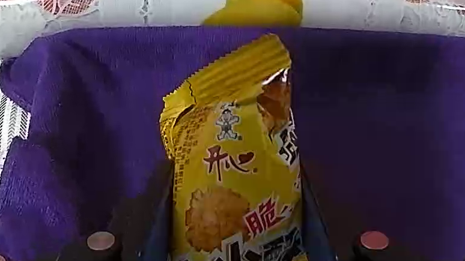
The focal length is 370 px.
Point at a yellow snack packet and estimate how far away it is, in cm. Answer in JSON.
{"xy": [237, 260], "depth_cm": 8.8}
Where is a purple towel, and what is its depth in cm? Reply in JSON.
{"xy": [404, 119], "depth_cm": 21.1}
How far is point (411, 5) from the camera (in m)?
0.202
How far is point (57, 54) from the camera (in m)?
0.162
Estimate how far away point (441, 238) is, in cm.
17.1
